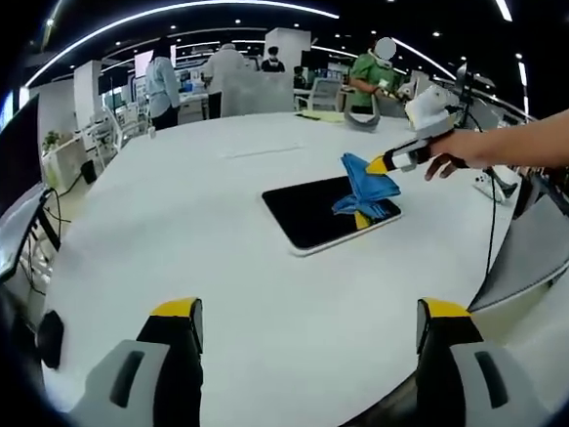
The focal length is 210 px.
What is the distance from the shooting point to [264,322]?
0.669ft

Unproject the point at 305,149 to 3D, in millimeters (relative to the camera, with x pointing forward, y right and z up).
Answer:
(606, 64, 193)

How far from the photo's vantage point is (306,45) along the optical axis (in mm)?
4441

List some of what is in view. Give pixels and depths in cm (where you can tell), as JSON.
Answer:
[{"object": "flat dark mirror", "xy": [323, 213]}, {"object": "blue cleaning cloth", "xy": [366, 192], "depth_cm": 36.6}, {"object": "white table", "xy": [175, 226], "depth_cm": 32.6}]

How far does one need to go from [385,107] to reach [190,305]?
1.90 m

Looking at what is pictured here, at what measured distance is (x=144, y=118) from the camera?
10.901ft

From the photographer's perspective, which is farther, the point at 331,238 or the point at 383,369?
the point at 331,238

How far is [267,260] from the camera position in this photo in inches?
10.85

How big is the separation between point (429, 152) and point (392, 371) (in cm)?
32.0

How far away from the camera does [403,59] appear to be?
395.0 cm

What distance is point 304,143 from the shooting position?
26.09 inches

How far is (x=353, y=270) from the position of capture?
261 mm

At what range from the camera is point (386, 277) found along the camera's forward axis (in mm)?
247

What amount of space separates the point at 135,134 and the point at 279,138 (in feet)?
12.90

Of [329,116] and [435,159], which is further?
[329,116]

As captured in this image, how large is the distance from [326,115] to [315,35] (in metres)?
5.64

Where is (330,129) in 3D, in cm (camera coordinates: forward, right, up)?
(83.6, 19.6, 36.7)

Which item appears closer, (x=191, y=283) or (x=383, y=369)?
(x=383, y=369)
